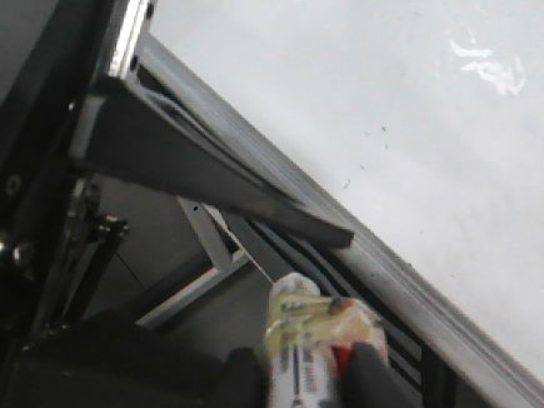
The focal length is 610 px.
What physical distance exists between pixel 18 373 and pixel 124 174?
5.7cm

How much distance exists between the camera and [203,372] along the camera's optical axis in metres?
0.17

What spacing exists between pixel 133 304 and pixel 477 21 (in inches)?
43.10

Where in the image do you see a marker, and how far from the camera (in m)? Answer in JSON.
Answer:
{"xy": [304, 378], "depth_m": 0.099}

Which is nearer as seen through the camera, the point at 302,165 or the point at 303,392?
the point at 303,392

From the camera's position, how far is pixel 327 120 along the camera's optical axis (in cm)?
29.2

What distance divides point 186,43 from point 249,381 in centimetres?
31.7

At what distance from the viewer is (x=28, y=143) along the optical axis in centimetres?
15.7

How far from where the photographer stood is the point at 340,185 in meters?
0.28

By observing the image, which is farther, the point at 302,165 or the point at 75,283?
the point at 302,165

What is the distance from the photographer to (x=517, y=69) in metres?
0.22

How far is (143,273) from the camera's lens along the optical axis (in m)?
1.20

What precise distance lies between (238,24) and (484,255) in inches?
7.55

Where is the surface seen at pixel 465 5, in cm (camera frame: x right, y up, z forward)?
(7.5, 7.6, 23.6)

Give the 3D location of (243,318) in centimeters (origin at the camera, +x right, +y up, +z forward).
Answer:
(-6.0, -23.8, 126.9)

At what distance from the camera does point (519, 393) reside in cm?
21.7

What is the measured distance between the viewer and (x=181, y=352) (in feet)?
0.59
